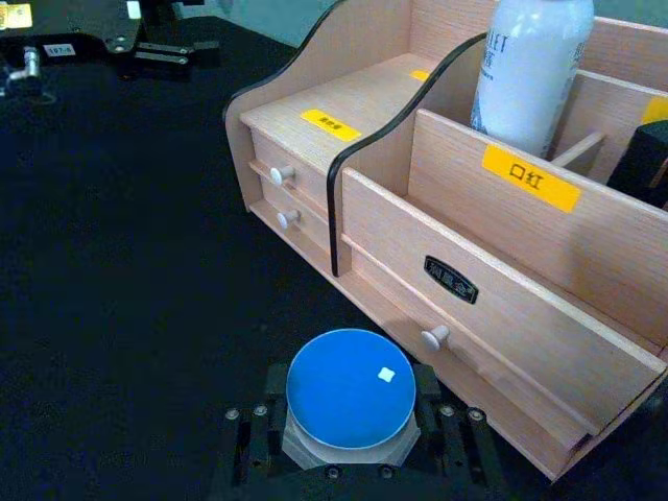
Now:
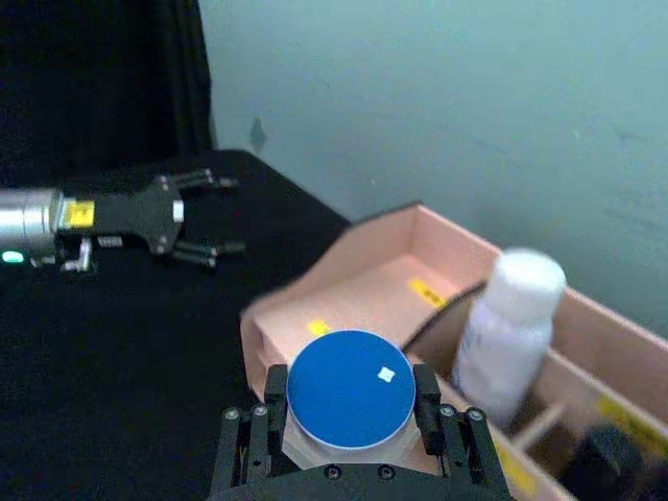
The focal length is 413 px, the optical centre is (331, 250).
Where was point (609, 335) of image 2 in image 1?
[652, 58]
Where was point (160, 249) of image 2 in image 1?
[119, 49]
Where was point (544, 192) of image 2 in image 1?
out of view
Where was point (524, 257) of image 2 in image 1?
out of view
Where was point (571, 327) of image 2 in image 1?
[604, 66]
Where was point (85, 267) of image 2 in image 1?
[33, 75]
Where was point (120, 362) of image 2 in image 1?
[105, 206]
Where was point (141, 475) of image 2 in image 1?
[143, 294]
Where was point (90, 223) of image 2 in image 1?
[29, 25]
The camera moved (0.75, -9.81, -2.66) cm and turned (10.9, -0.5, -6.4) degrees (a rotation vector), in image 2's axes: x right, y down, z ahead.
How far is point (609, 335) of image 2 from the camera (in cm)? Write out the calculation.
In image 1: (652, 58)
Lens distortion: small
With the camera's turn undone = (652, 58) rotated by (-10.9, 0.5, 6.4) degrees = (653, 180)
Disparity in y = 180 − 335 = -155 px
Pixels from centre = 180 − 250 = -70 px
Depth = (focal length × move down − pixels from centre × move ahead) / disparity = (413 × (-9.81) − (-70) × (-2.66)) / (-155) = (-4051.53 − 186.2) / (-155) = -4237.73 / (-155) = 27.3 cm
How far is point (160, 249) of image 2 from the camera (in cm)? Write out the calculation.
In image 1: (119, 49)
Lens distortion: small
With the camera's turn undone = (119, 49) rotated by (-10.9, 0.5, 6.4) degrees = (157, 120)
Disparity in y = 120 − 249 = -129 px
Pixels from centre = 120 − 250 = -130 px
Depth = (focal length × move down − pixels from centre × move ahead) / disparity = (413 × (-9.81) − (-130) × (-2.66)) / (-129) = (-4051.53 − 345.8) / (-129) = -4397.33 / (-129) = 34.1 cm
